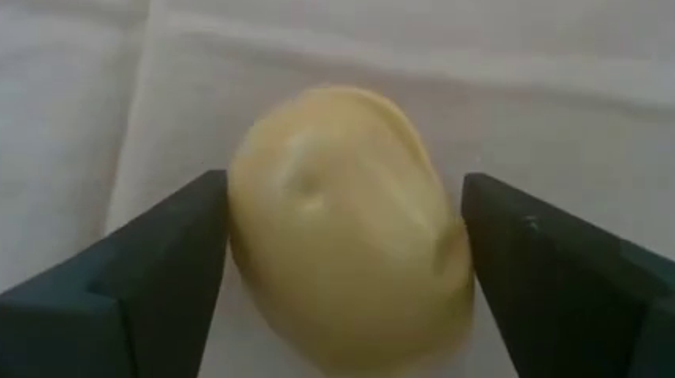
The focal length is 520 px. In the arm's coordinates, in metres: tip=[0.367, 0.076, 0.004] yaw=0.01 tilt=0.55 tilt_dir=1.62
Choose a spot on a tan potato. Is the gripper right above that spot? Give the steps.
Tan potato: at (349, 229)
Where the gripper would land: (352, 203)
Error right in the picture ≈ -0.002 m
Error up in the picture ≈ -0.005 m
Picture right, in the arm's axes = (cos(yaw), sin(yaw)) = (cos(0.01), sin(0.01)) = (1.000, 0.010)
Picture up, in the arm's axes = (-sin(yaw), cos(yaw)) = (-0.010, 1.000)
Move = error right · picture right + error up · picture up = -0.002 · (1.000, 0.010) + (-0.005) · (-0.010, 1.000) = (-0.002, -0.005) m
Target = tip + move = (0.367, 0.076) + (-0.002, -0.005) = (0.365, 0.071) m
Length of the move = √((-0.002)² + (-0.005)²) = 0.005 m
Lined up (within 0.02 m)? 0.005 < 0.02, so yes
